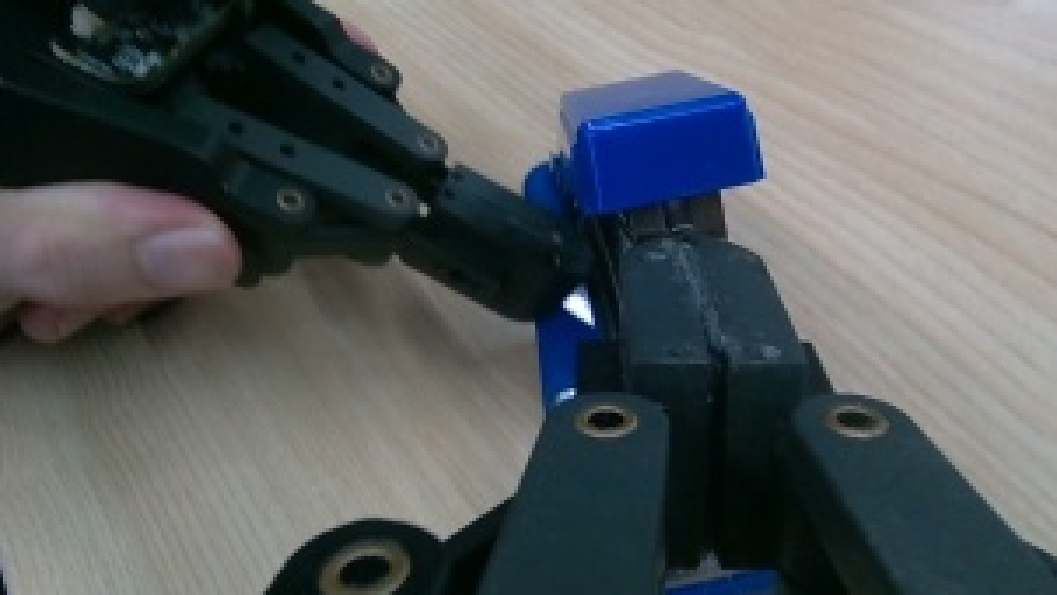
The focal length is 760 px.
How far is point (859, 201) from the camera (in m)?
0.23
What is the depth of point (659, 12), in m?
0.30
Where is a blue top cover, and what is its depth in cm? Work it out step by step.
Position in the image: (659, 131)
Edges: (571, 156), (750, 121)
Span in the image = sqrt((750 - 571)^2 + (156 - 121)^2) = 182 px
Physical span: about 3.6 cm
Depth = focal length * physical span / span in the image = 760 * 3.6 / 182 = 15.0 cm
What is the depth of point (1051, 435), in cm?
17.3
